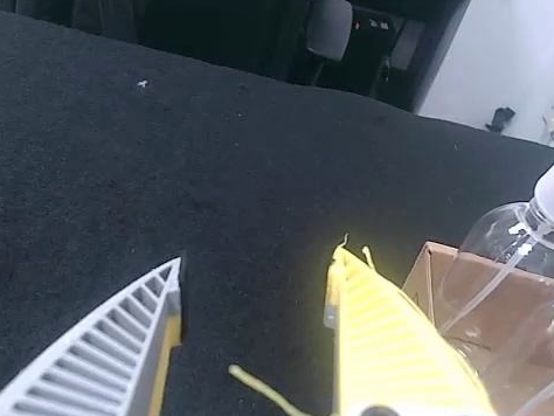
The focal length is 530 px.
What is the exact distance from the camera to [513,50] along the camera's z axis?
1.74m

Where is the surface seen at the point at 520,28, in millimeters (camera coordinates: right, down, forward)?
(757, -560, 1687)

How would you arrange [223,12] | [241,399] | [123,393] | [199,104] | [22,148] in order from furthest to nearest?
[223,12] → [199,104] → [22,148] → [241,399] → [123,393]

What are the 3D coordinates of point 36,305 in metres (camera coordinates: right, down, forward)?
(-0.132, 0.054, 0.288)

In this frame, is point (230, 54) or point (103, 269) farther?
point (230, 54)

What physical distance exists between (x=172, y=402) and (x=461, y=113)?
1.85 metres

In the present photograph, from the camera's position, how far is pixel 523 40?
5.590 ft

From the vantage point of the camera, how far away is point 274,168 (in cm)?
43.2

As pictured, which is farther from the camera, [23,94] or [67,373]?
[23,94]

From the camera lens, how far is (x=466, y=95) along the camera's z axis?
187.8 centimetres

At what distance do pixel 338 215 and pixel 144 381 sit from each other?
1.063 feet

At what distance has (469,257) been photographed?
20.2 cm

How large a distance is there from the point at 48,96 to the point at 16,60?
67 mm

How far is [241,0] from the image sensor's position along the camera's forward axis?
68.9 cm

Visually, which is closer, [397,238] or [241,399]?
[241,399]

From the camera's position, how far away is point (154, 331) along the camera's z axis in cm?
9.8

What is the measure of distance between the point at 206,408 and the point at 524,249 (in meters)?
0.17

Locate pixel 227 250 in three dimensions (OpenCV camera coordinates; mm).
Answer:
(-33, 29, 355)

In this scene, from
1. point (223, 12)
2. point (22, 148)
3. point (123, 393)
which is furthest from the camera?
point (223, 12)

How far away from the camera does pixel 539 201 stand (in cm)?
17.3

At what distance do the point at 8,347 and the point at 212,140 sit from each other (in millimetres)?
233

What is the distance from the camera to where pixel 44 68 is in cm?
47.0

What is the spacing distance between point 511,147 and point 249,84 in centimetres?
26.6
